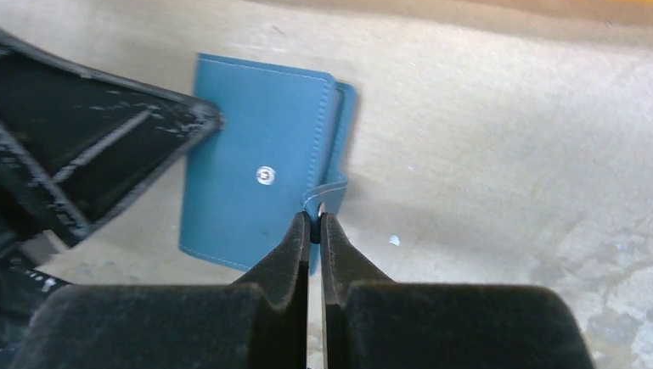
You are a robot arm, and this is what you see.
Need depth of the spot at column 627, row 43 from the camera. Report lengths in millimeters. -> ~164mm
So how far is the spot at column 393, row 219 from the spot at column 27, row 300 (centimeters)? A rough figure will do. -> ~25cm
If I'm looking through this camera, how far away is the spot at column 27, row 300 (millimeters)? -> ~240mm
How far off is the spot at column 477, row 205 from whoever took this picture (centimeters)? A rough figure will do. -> ~19cm
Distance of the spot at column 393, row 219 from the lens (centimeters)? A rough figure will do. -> ~20cm
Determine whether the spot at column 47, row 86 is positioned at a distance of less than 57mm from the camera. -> nope
